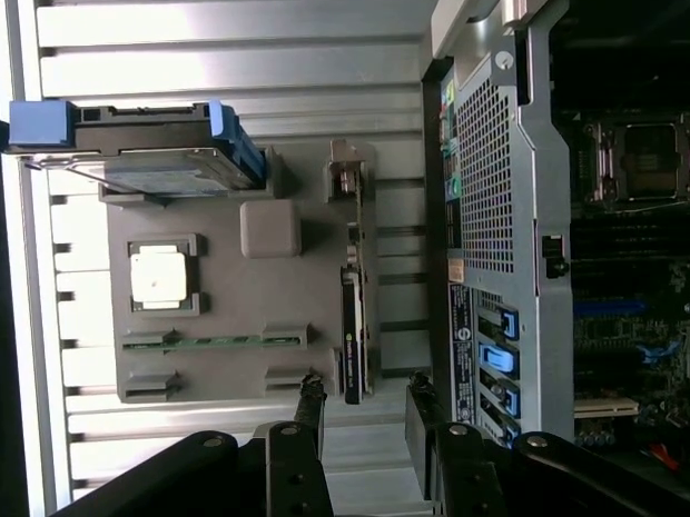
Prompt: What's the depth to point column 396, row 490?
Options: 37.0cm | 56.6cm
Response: 37.0cm

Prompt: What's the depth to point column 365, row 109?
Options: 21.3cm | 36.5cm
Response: 36.5cm

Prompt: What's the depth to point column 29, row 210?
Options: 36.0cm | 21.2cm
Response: 36.0cm

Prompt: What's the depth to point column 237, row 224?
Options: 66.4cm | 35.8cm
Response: 35.8cm

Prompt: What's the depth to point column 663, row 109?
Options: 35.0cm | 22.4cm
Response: 35.0cm

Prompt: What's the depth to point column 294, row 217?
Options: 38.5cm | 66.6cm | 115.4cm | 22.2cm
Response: 22.2cm

